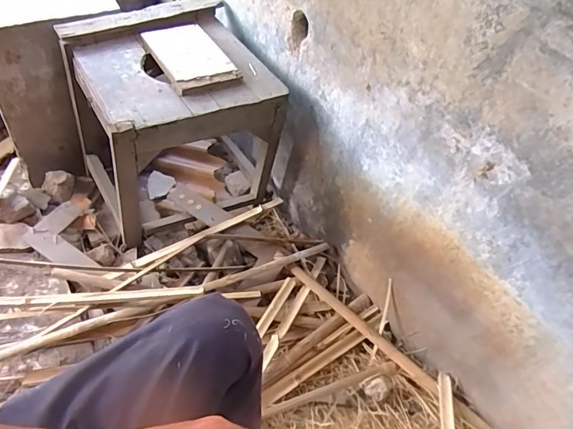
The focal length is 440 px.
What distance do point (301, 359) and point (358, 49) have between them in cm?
68.1

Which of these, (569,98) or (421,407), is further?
(421,407)

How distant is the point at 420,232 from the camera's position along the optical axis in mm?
942

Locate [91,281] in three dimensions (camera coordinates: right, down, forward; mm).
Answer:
(-472, 162, 1010)

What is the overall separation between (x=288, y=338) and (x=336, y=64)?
0.633 meters

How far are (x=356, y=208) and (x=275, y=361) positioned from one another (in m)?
0.403

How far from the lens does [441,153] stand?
837 millimetres

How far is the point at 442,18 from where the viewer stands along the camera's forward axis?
741 millimetres

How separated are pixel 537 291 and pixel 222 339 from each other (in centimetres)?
57.1

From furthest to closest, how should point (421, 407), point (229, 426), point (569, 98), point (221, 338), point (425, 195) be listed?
point (421, 407), point (425, 195), point (569, 98), point (221, 338), point (229, 426)

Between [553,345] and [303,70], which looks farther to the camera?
[303,70]

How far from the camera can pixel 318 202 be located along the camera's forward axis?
1.208 m

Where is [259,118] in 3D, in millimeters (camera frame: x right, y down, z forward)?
(-65, -220, 1003)

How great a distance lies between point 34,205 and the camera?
1188 mm

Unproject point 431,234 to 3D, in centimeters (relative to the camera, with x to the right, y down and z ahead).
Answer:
(28.0, 3.9, 91.8)

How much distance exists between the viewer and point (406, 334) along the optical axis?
3.581 feet

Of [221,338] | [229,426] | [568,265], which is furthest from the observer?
[568,265]

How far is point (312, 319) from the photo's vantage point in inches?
43.40

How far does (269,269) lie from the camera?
1144mm

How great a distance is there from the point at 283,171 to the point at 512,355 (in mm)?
710

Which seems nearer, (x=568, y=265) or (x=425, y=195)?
(x=568, y=265)

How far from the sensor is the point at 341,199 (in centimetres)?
112.1

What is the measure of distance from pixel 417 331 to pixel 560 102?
587mm
